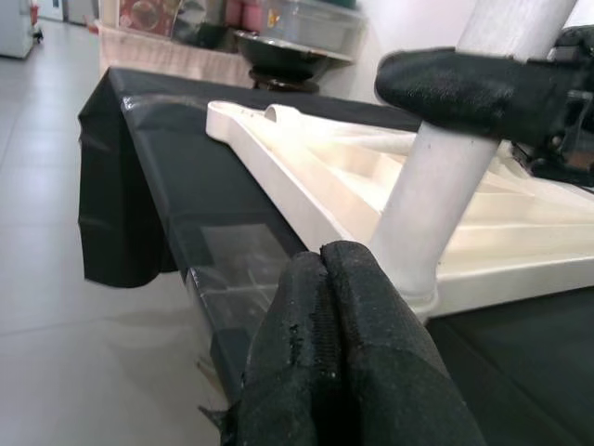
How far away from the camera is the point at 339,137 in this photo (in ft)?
1.457

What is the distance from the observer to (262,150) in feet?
1.095

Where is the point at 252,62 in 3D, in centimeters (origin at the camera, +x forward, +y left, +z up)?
(110.7, 14.5, 46.6)

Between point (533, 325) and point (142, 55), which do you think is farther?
point (142, 55)

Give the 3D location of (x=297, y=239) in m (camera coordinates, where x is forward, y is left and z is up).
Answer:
(0.281, 0.003, -0.014)

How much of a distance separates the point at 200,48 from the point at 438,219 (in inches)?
47.90

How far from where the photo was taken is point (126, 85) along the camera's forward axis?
0.547 m

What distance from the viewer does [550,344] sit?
0.798 ft

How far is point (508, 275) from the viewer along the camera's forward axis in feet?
0.798

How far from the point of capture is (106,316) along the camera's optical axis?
0.886 meters

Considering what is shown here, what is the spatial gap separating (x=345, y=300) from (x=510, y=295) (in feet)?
0.789

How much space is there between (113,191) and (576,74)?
0.722 meters

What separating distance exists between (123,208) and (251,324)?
1.976ft

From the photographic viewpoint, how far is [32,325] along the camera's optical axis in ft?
2.724

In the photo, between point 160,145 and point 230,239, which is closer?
point 230,239

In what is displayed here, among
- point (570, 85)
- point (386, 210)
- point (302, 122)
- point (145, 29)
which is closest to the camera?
point (570, 85)

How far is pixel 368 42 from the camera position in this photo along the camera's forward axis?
1.127 metres

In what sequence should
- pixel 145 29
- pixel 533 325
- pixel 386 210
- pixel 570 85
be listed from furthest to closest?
pixel 145 29 → pixel 533 325 → pixel 386 210 → pixel 570 85

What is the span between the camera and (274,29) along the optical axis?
109.4cm

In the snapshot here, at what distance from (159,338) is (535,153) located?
899mm

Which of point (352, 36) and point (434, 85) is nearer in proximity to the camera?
point (434, 85)

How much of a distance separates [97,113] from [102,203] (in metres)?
0.173

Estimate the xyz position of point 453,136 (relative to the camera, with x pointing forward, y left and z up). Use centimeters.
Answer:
(13.8, -5.6, 3.1)
